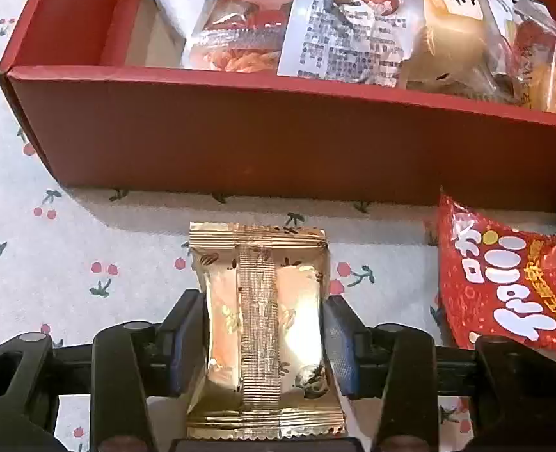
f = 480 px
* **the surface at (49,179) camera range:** 0.18 m
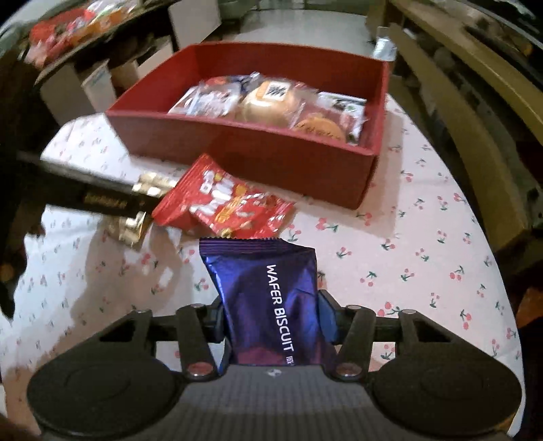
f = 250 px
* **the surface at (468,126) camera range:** 0.23 m
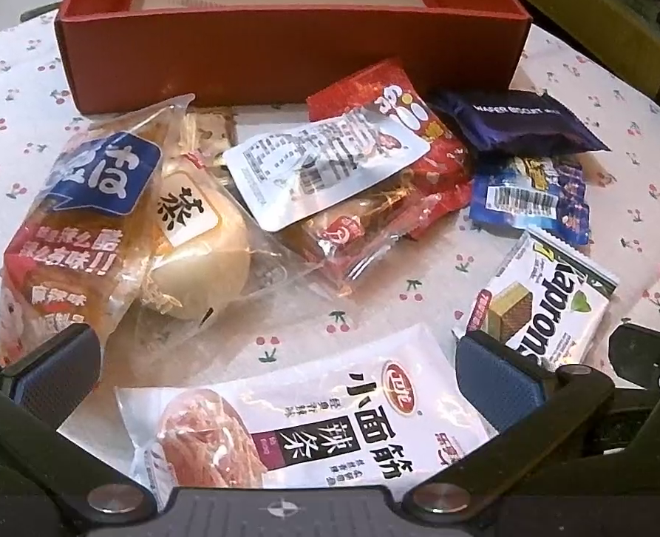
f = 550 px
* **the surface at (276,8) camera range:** 0.28 m
